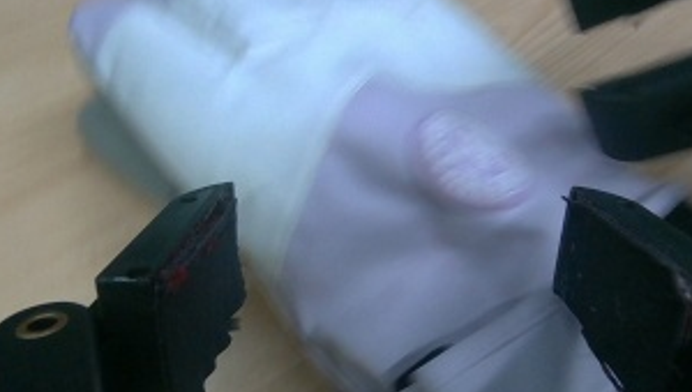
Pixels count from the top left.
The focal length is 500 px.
Next, the distance between pixel x=317, y=141 and pixel x=164, y=70.
a: 5.3cm
b: 2.7cm
a
Calculate the distance from pixel x=123, y=17 to pixel x=395, y=300.
a: 7.4cm
b: 18.7cm
c: 11.8cm
d: 4.7cm
c
Verify: pixel x=464, y=162 has smaller depth from the camera than pixel x=123, y=17.
a: Yes
b: No
a
How far does the camera sit from pixel x=164, y=70?
a: 21.9cm
b: 5.8cm
c: 14.0cm
d: 9.0cm
c
Let me know whether pixel x=370, y=199 is farther from the camera than 30cm.
a: Yes
b: No
b
Find the distance between pixel x=317, y=141 and the camera.
a: 30.9cm
b: 12.0cm
c: 19.3cm
d: 49.6cm
b
What's the depth to pixel x=324, y=307?
a: 11.7cm
b: 6.0cm
c: 44.4cm
d: 22.8cm
a
